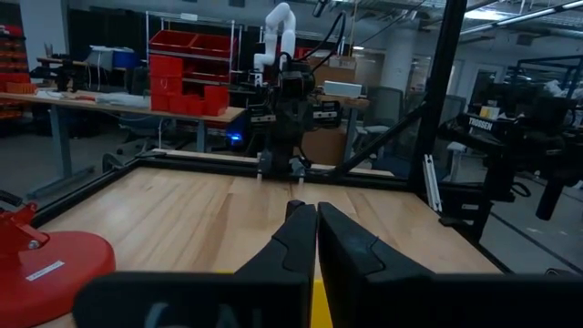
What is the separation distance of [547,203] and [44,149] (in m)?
4.570

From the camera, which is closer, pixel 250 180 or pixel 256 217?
pixel 256 217

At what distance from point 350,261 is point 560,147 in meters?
0.980

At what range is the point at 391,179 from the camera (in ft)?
2.837

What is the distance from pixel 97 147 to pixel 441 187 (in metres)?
4.033

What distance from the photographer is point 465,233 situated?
1.999 ft

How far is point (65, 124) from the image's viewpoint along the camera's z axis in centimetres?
278.9

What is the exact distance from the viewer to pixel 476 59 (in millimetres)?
4652

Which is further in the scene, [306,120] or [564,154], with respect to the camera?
[564,154]

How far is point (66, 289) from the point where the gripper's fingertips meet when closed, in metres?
0.343

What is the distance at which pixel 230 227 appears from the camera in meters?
0.525

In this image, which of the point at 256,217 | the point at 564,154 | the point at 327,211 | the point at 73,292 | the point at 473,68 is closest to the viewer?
the point at 327,211

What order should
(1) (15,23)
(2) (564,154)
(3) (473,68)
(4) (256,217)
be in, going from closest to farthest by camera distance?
(4) (256,217) → (2) (564,154) → (1) (15,23) → (3) (473,68)

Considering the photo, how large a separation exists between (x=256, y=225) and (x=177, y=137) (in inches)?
123.38

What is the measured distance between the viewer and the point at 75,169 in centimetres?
293.2

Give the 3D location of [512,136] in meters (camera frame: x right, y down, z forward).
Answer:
(0.643, -0.092, 0.859)

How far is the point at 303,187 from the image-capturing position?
0.772 metres

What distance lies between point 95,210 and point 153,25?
481.2 cm

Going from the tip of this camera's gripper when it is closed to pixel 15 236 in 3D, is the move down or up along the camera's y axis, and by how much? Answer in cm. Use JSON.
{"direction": "down", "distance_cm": 5.5}

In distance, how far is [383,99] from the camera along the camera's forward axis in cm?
351.7

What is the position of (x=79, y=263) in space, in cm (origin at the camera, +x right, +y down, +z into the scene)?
(-25.4, 11.4, 34.7)

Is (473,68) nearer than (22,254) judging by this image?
No

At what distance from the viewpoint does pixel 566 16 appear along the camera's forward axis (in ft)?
14.273

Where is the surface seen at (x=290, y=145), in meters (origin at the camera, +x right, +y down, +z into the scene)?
(-0.010, -0.058, 0.775)

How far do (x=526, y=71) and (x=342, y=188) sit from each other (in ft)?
17.565

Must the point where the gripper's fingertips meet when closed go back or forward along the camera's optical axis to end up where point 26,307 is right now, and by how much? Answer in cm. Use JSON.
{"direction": "forward", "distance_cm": 17.8}

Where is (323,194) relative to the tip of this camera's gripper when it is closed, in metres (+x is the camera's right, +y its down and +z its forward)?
(0.064, 0.048, 0.627)
